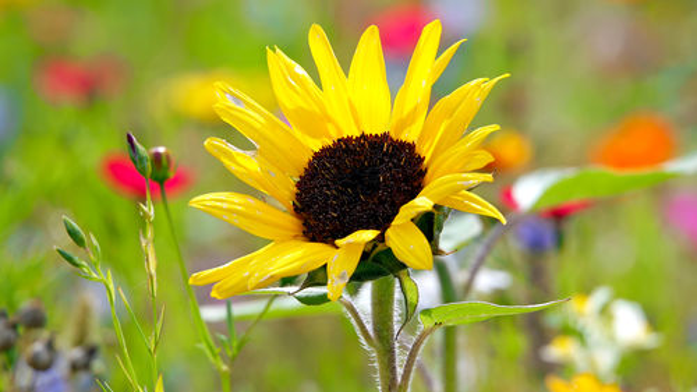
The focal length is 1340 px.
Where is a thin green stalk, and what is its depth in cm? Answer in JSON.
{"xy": [194, 302], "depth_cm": 43.9}
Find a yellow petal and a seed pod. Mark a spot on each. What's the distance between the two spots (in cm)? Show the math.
Yellow petal: pixel (416, 87), depth ≈ 43.5 cm
Seed pod: pixel (138, 156), depth ≈ 42.9 cm
Offset across the image ≈ 9.2 cm
Depth offset = 43.5 - 42.9 = 0.6 cm
Total distance = √(offset across the image² + depth offset²) = √(9.2² + 0.6²) = 9.2 cm
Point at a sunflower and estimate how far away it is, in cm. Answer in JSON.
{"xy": [346, 163], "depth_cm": 44.0}
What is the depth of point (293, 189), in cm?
44.7
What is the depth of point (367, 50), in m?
0.446
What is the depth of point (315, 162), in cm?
44.9
